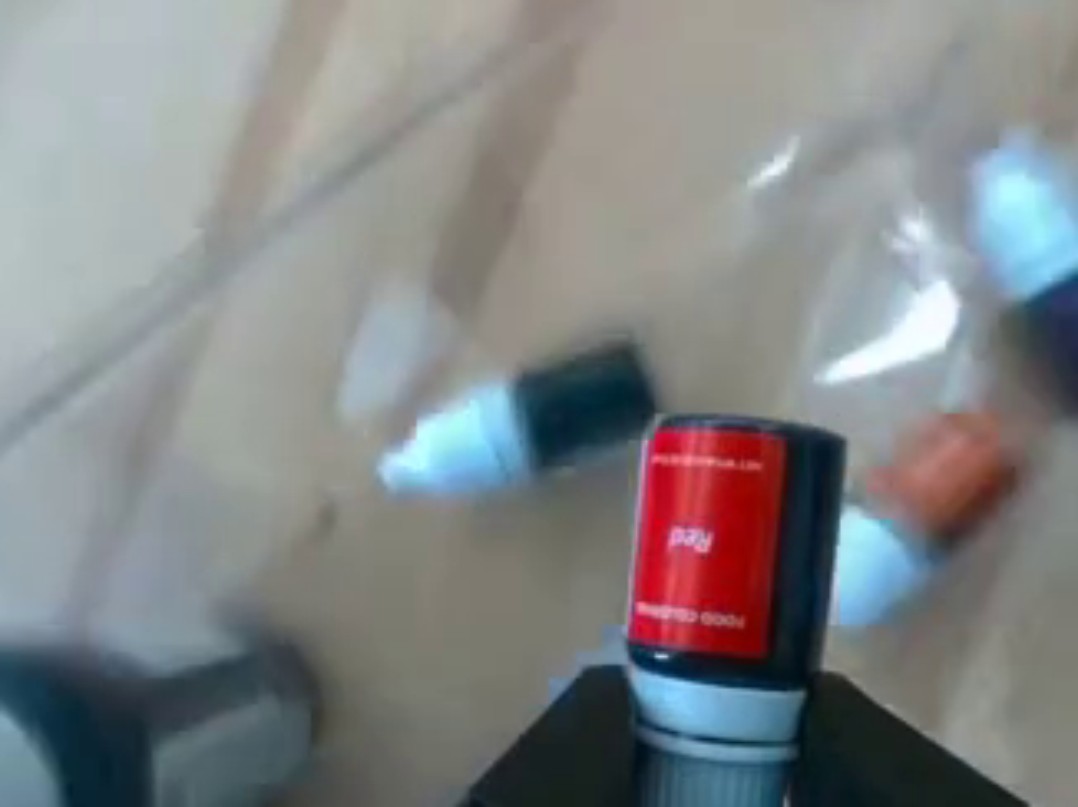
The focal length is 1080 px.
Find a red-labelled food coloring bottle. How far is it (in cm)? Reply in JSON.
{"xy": [742, 477], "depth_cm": 9.0}
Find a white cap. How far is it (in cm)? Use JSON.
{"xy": [881, 563], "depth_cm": 17.6}
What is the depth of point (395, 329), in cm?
19.3
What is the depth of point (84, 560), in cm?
19.3
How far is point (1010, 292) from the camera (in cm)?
19.2
